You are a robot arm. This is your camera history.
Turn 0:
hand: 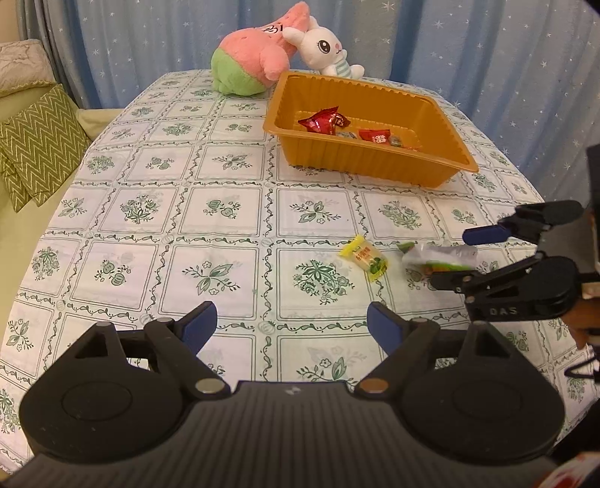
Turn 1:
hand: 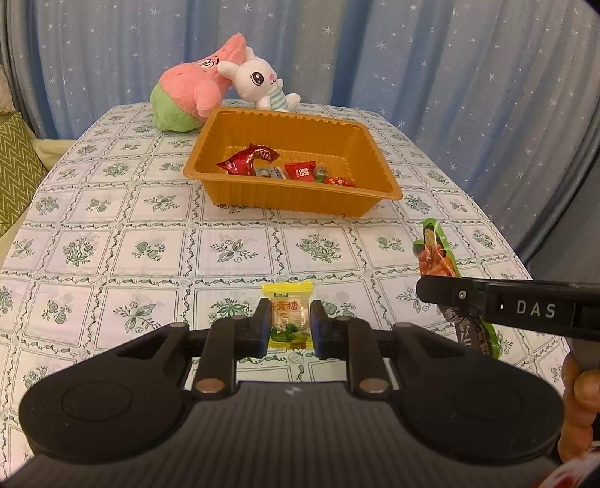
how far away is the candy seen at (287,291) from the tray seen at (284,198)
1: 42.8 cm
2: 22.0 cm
2
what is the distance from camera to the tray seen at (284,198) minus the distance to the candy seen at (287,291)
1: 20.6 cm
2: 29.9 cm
1
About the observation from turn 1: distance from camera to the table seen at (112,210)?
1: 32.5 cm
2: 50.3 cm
1
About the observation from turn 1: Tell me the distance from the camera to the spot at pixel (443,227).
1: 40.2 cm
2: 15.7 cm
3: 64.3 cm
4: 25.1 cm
1
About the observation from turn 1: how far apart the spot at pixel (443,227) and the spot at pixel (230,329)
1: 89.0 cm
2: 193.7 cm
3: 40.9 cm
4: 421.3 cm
3
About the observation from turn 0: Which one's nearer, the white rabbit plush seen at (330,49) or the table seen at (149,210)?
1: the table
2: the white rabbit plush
1
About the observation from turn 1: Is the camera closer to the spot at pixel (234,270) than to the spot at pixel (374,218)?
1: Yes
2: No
1
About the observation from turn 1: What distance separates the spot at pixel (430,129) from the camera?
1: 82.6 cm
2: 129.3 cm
1
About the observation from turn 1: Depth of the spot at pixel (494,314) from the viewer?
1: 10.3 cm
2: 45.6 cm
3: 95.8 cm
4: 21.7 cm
1
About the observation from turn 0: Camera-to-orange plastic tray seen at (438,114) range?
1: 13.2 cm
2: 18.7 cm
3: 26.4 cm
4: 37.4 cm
4
